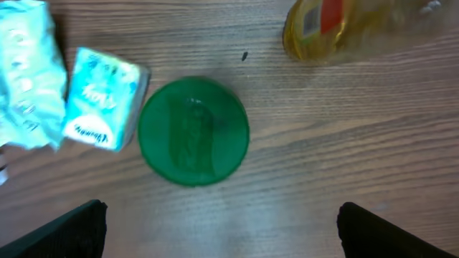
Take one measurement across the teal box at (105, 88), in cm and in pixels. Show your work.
Actual size ≈ 7.4 cm
Endpoints: (89, 143), (115, 57)
Size in pixels = √((115 - 89)² + (143 - 57)²) = 90 px
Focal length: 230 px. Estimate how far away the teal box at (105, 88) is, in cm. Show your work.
Depth = focal length × actual size / size in pixels = 230 × 7.4 / 90 = 18.9 cm
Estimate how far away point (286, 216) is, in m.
0.240
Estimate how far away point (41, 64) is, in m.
0.182
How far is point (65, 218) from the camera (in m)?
0.074
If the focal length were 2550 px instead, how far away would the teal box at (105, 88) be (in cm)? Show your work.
Depth = focal length × actual size / size in pixels = 2550 × 7.4 / 90 = 209.7 cm
